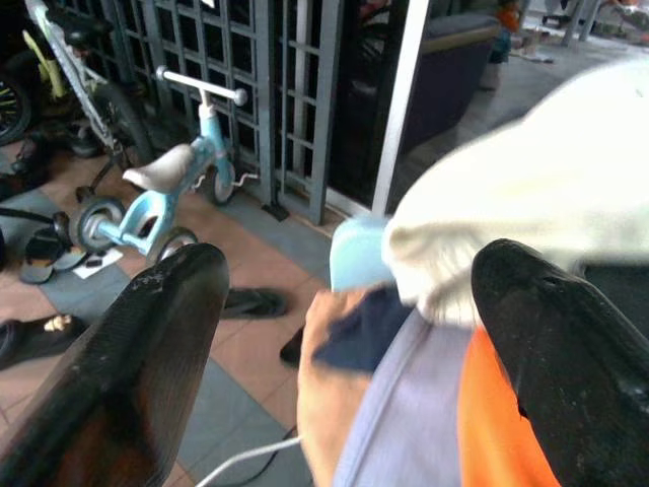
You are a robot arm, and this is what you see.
[request] How much distance lies between pixel (141, 180) and pixel (161, 354), point to point in centimeters?
[reply] 111.7 centimetres
[request] what's the real distance pixel (388, 46) to pixel (567, 307)
[centimeters]
[reply] 115.4 centimetres
[request] Need the closer of pixel (161, 354) and pixel (388, 46) to the camera.
[reply] Pixel (161, 354)
